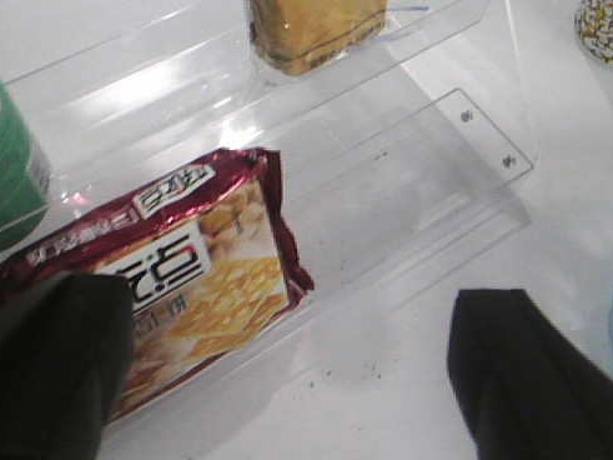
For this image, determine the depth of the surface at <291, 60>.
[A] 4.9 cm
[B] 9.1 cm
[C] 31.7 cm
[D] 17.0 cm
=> C
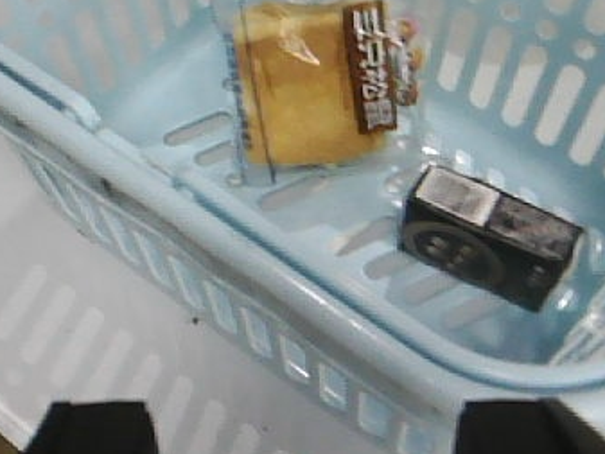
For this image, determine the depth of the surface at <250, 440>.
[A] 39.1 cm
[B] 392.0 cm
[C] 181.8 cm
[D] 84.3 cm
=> A
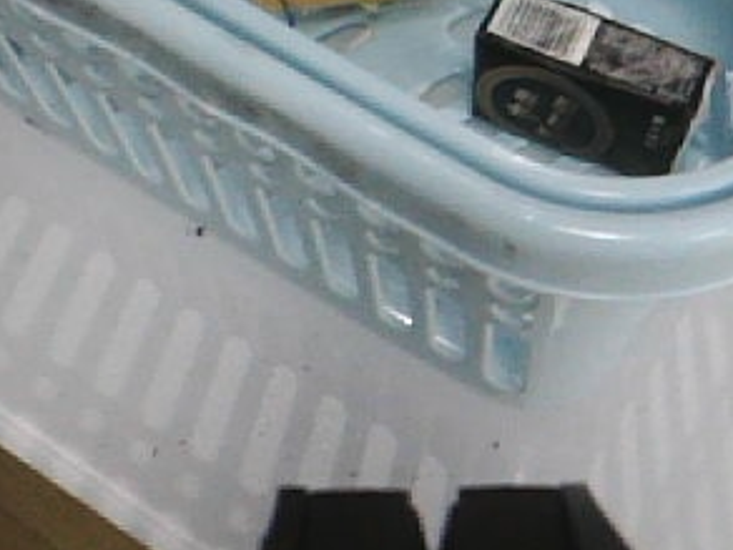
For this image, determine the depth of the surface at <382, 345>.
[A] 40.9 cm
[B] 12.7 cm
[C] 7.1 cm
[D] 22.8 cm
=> A
